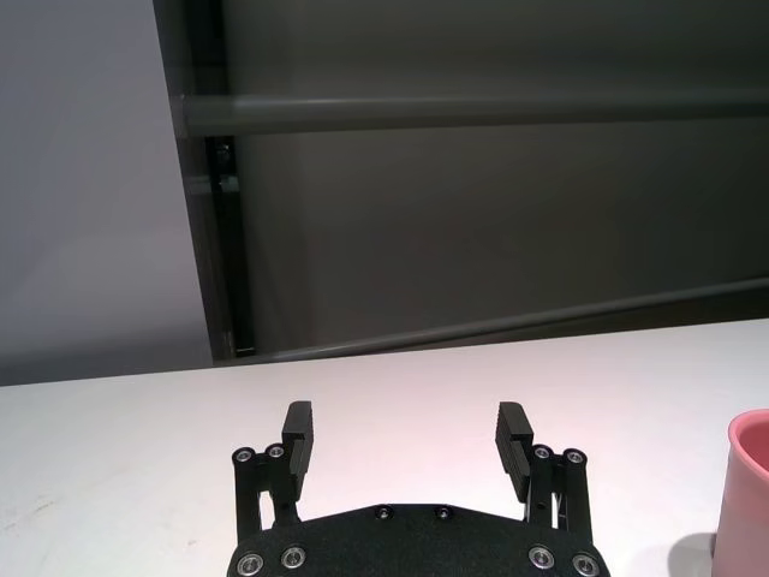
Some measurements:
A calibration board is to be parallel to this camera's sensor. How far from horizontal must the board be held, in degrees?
About 71°.
